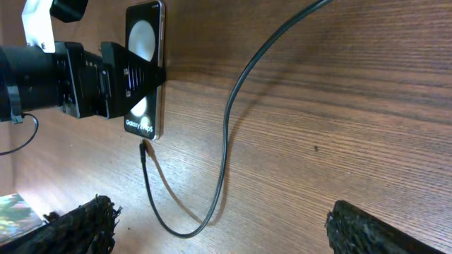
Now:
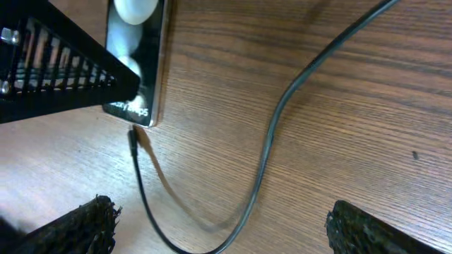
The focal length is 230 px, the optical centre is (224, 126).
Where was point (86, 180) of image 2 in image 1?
[115, 184]
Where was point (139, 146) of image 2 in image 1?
[147, 155]
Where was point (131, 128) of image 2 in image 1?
[141, 142]
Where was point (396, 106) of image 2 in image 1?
[300, 114]
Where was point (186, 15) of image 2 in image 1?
[172, 59]
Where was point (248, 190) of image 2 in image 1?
[217, 184]
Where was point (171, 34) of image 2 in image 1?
[163, 73]
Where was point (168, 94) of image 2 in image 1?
[163, 115]
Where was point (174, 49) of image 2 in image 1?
[166, 83]
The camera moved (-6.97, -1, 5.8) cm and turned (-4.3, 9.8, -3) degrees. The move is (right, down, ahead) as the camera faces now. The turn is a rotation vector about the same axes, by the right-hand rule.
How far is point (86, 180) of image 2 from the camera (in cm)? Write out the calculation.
Match in image 1: (115, 184)
Lens distortion: small
With the camera's turn undone = (115, 184) rotated by (4.3, -9.8, 3) degrees = (62, 164)
Shift in x = 62 − 86 = -24 px
Pixels from centre = 62 − 224 = -162 px
Depth = (focal length × move right − pixels from centre × move ahead) ÷ shift = (230 × (-6.97) − (-162) × 5.8) ÷ (-24) = (-1603.1 − (-939.6)) ÷ (-24) = -663.5 ÷ (-24) = 27.6 cm
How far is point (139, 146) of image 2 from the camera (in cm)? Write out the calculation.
Match in image 1: (147, 155)
Lens distortion: small
With the camera's turn undone = (147, 155) rotated by (4.3, -9.8, 3) degrees = (100, 134)
Shift in x = 100 − 139 = -39 px
Pixels from centre = 100 − 224 = -124 px
Depth = (focal length × move right − pixels from centre × move ahead) ÷ shift = (230 × (-6.97) − (-124) × 5.8) ÷ (-39) = (-1603.1 − (-719.2)) ÷ (-39) = -883.9 ÷ (-39) = 22.7 cm
